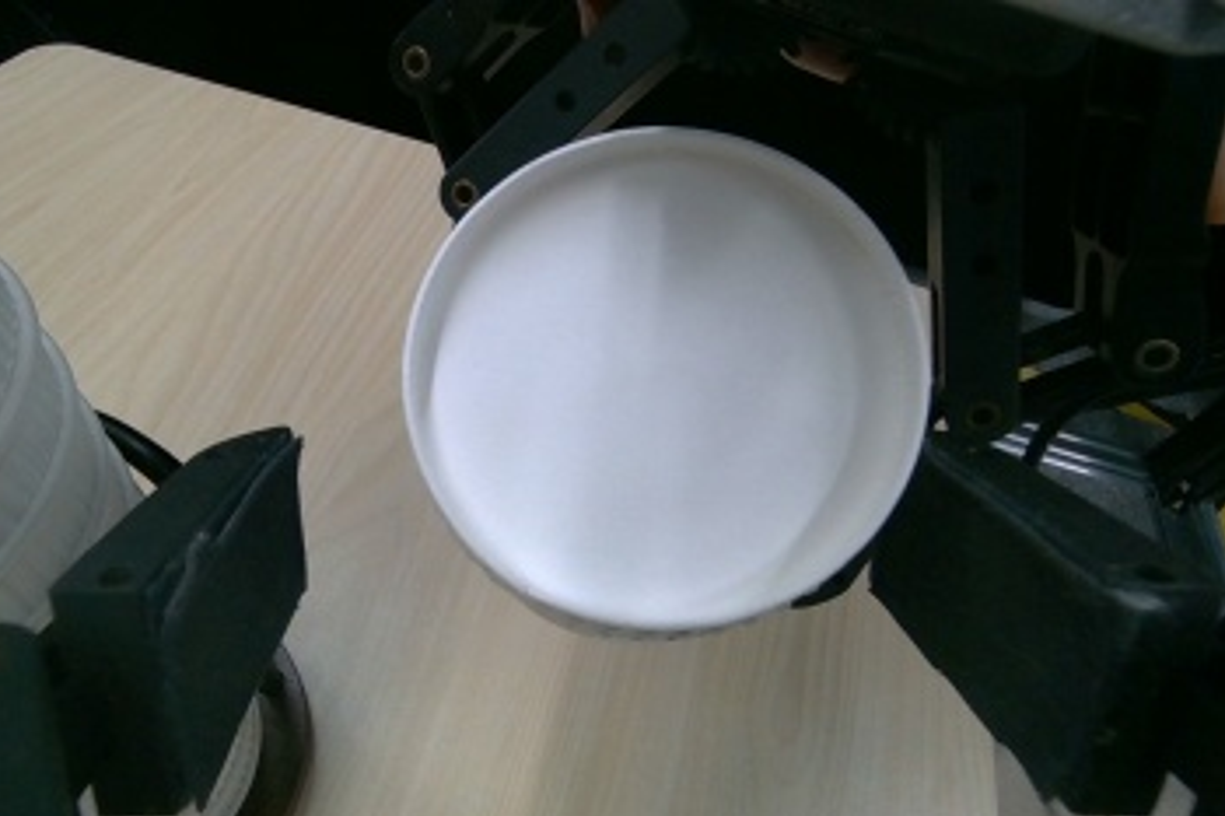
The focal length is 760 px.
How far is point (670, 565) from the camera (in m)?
0.09
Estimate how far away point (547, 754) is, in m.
0.25
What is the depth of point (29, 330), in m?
0.11
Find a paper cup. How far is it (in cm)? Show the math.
Pixel: (666, 372)
Edge pixels: (434, 496), (897, 264)
Apparent size = √((897 - 434)² + (496 - 264)²) = 518 px
Actual size ≈ 6.1 cm
Distance from the camera = focal length × actual size / apparent size = 760 × 6.1 / 518 = 8.9 cm
